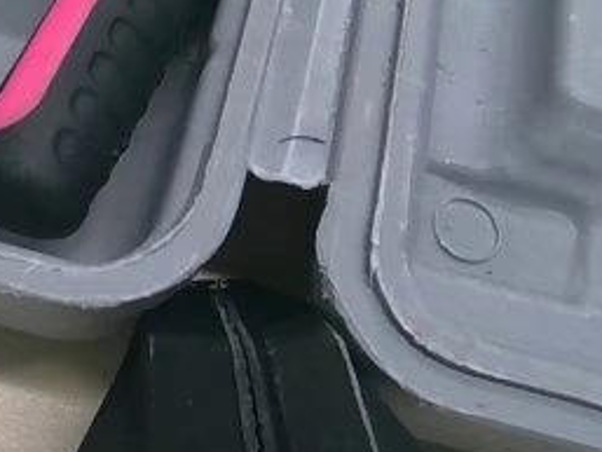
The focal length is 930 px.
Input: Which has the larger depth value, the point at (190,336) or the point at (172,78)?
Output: the point at (172,78)
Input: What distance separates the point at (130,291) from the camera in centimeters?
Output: 7.6 centimeters
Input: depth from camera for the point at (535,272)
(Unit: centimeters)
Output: 10.7 centimeters
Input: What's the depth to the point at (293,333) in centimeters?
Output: 7.8 centimeters
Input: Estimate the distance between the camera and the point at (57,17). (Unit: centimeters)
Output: 8.8 centimeters
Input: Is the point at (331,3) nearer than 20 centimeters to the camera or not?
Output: yes
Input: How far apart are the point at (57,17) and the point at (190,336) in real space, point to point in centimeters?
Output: 3.5 centimeters
